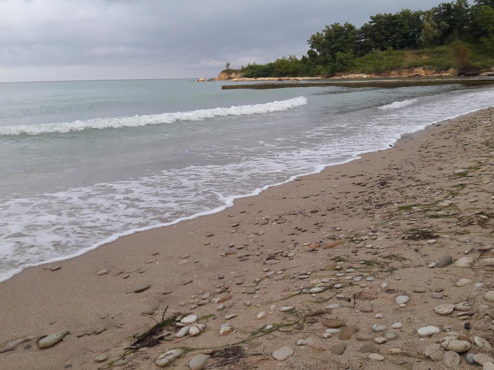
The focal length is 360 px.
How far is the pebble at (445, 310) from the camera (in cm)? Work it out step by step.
Endpoints: (434, 309), (453, 309)
Real size ≈ 11.9 cm
Size in pixels = 453 − 434 = 19 px
Distance = focal length × real size / size in pixels = 360 × 11.9 / 19 = 225.5 cm
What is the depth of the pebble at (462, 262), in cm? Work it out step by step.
Endpoints: (454, 262), (473, 262)
Real size ≈ 14.6 cm
Size in pixels = 473 − 454 = 19 px
Distance = focal length × real size / size in pixels = 360 × 14.6 / 19 = 276.6 cm
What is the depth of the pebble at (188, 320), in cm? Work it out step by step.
Endpoints: (179, 321), (198, 317)
Real size ≈ 14.3 cm
Size in pixels = √((198 − 179)² + (321 − 317)²) = 19 px
Distance = focal length × real size / size in pixels = 360 × 14.3 / 19 = 270.9 cm
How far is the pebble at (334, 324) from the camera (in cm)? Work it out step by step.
Endpoints: (321, 323), (345, 323)
Real size ≈ 15.3 cm
Size in pixels = 345 − 321 = 24 px
Distance = focal length × real size / size in pixels = 360 × 15.3 / 24 = 229.5 cm
